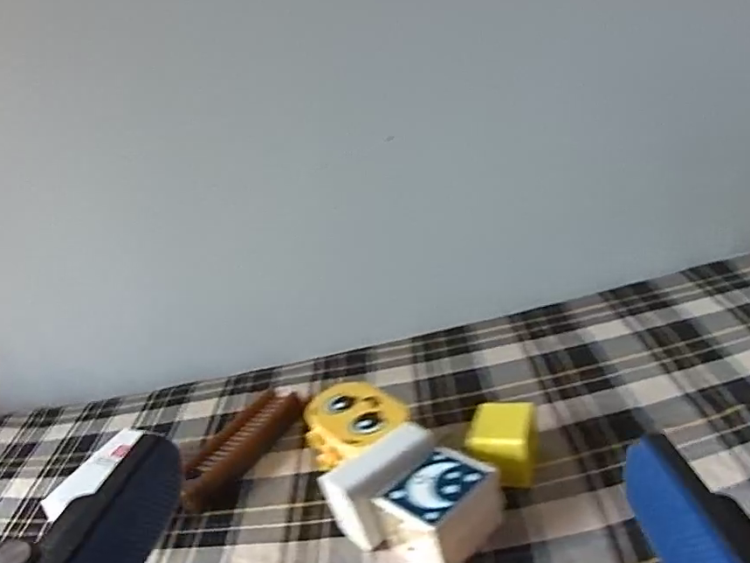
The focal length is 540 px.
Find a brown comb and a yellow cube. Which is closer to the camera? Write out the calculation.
Brown comb: at (243, 459), depth ~ 27.2 cm
Yellow cube: at (502, 443), depth ~ 21.3 cm
Comparison: 21.3 < 27.2
Closer: yellow cube
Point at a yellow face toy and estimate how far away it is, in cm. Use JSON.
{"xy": [354, 421], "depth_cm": 24.7}
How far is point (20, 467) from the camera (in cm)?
31.1
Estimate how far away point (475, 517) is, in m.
0.19
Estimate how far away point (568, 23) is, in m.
0.32
